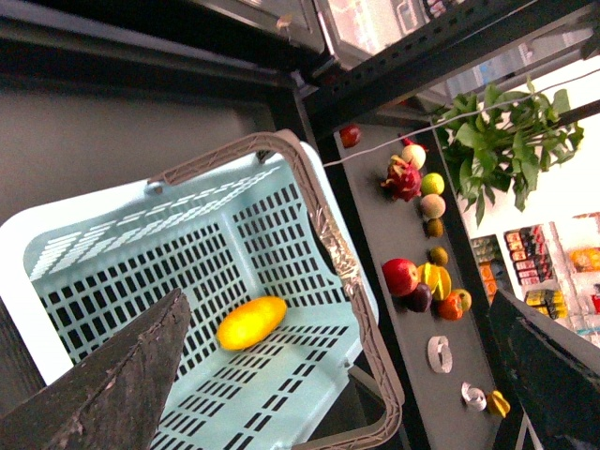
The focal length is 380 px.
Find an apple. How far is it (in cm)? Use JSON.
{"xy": [400, 272], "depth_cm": 95.6}
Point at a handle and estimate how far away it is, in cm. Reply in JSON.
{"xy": [284, 142], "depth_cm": 30.1}
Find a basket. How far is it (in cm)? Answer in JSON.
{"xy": [217, 229], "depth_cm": 62.1}
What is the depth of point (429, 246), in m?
1.30
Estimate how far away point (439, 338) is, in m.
1.12
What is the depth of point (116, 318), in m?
0.47
